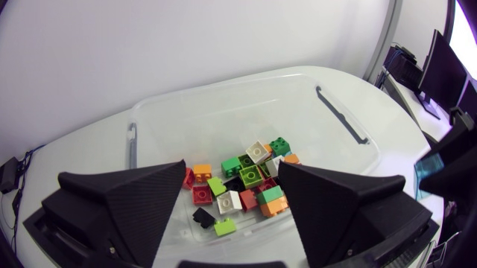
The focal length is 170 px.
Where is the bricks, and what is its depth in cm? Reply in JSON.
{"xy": [250, 179], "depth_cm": 26.7}
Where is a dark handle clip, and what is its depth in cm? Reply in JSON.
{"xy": [340, 115], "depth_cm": 21.2}
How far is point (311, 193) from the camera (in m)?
0.067
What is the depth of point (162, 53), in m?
0.400
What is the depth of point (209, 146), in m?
0.279
